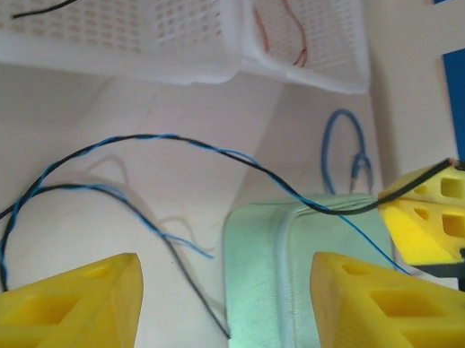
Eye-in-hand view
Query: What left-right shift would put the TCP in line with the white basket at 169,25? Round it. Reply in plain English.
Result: About 6 cm to the left.
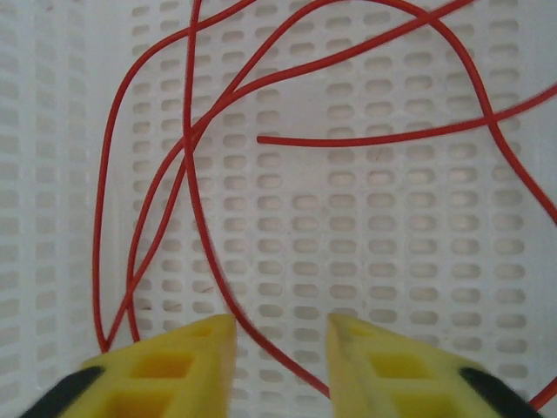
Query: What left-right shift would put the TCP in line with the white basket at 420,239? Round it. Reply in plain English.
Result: About 6 cm to the right.
